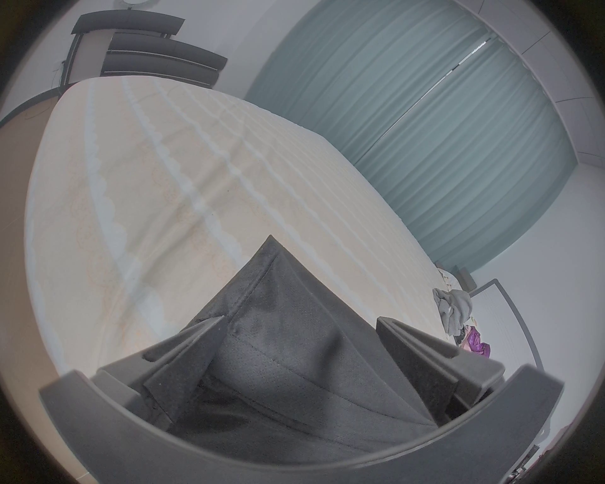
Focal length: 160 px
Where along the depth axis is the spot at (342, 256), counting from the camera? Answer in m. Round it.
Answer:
0.23
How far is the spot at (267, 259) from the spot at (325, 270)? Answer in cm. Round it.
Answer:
8
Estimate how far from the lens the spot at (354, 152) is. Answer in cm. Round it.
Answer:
138
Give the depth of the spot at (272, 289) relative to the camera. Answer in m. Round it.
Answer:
0.13
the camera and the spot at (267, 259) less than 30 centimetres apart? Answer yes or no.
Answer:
yes
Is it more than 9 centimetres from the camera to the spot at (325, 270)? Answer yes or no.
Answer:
yes
